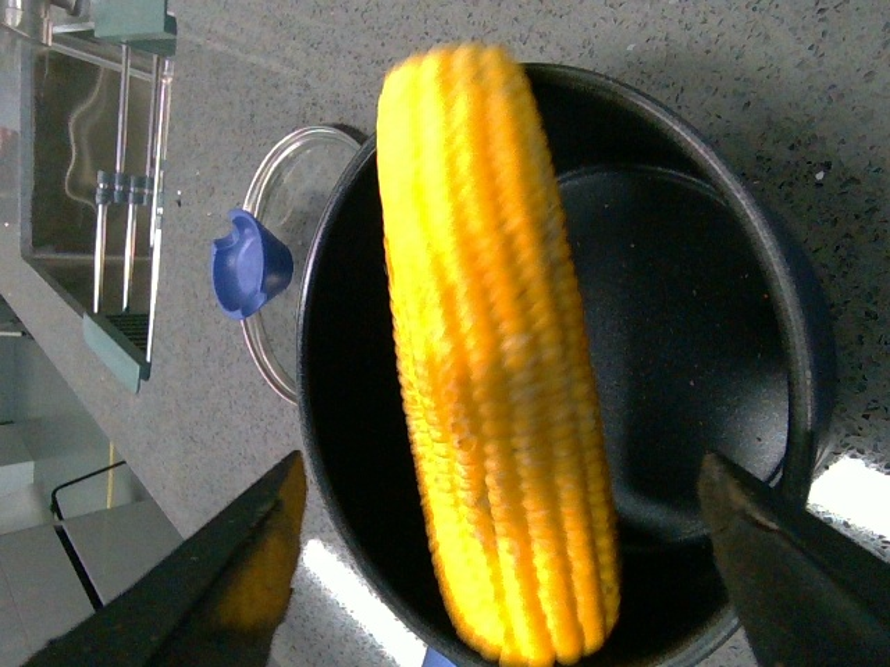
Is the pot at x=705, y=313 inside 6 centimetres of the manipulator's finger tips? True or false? false
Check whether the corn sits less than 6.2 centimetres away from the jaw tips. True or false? true
